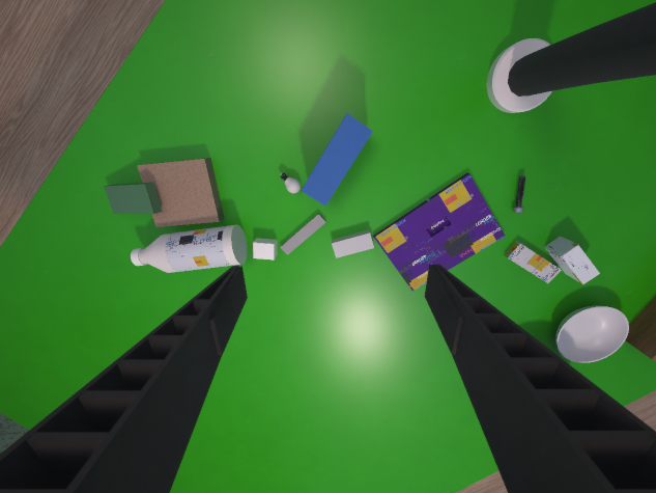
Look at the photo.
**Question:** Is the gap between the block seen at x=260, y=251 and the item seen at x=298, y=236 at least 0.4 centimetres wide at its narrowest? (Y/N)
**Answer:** Y.

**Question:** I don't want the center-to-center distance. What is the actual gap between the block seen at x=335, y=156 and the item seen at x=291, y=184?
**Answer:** 1.1 centimetres.

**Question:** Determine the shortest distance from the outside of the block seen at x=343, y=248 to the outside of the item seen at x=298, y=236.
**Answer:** 3.2 centimetres.

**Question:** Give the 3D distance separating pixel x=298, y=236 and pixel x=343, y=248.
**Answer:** 8.0 centimetres.

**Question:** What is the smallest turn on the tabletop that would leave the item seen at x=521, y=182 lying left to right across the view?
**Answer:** 86 degrees.

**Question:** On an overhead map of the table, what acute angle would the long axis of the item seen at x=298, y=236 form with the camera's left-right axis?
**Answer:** 42 degrees.

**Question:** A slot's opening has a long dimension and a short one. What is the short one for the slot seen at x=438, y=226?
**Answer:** 1.8 centimetres.

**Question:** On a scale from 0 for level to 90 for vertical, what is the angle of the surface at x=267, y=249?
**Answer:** 2 degrees.

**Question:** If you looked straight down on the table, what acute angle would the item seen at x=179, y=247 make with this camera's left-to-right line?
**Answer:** 8 degrees.

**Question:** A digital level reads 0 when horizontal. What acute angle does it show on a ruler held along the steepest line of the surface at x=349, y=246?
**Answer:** 0 degrees.

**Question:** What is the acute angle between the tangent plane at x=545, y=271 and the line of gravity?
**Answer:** 90 degrees.

